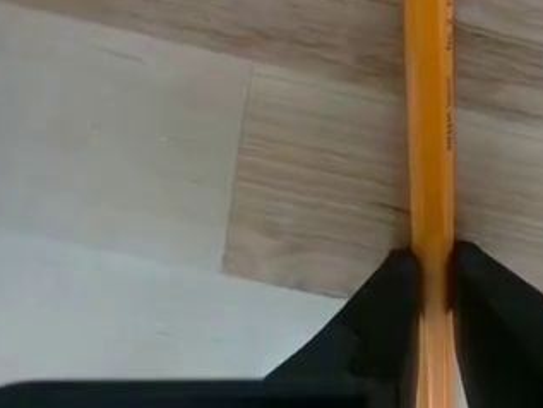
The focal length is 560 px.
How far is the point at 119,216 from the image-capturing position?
11.4cm

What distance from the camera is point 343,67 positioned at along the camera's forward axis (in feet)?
0.31

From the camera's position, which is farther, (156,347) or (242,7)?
(156,347)

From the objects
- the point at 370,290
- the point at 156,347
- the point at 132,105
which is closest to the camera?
the point at 370,290

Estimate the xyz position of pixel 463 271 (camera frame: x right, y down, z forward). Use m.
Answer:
(0.032, 0.011, 0.089)

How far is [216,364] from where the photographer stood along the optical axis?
0.411 ft

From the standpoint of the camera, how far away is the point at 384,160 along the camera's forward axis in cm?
10.0

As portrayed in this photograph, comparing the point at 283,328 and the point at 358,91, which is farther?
the point at 283,328

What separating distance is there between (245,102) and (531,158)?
0.05 meters

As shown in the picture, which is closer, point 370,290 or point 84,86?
point 370,290

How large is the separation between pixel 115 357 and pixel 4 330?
0.077 ft

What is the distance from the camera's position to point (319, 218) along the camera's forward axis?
0.11 m

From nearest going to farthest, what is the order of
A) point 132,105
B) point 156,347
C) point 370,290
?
1. point 370,290
2. point 132,105
3. point 156,347

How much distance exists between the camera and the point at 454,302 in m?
0.10

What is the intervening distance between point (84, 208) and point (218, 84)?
3.7 cm

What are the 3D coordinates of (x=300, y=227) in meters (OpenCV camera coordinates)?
(0.006, 0.004, 0.108)

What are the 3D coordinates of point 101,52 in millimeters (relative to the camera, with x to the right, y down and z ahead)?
(-28, -26, 101)

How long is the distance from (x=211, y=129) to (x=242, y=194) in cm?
1.4

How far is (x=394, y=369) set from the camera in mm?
61

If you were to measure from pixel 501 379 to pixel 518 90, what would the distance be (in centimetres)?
4.9

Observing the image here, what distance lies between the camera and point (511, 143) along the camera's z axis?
0.09 metres

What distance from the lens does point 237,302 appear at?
118 millimetres

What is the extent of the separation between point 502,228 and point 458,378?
3.3 centimetres
